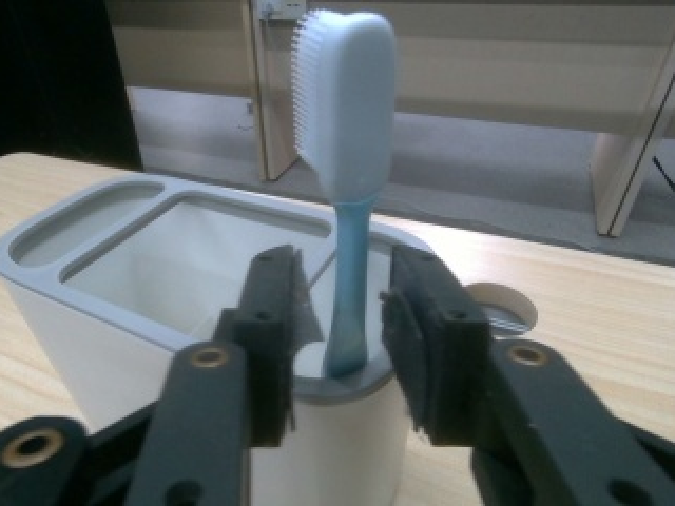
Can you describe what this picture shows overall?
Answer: A brush with a pale head and a blue handle stands upright in a white holder with a grey rim, on a light wood table. Dark gripper fingers are on either side of the brush handle. Behind the table are a grey floor and some beige panels.
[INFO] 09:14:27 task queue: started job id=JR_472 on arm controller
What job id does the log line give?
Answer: JR_472
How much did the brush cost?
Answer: Can't tell from the photo.
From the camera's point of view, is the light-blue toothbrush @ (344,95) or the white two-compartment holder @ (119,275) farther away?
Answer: The white two-compartment holder
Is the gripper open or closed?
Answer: The gripper is open, with a gap between its fingers.
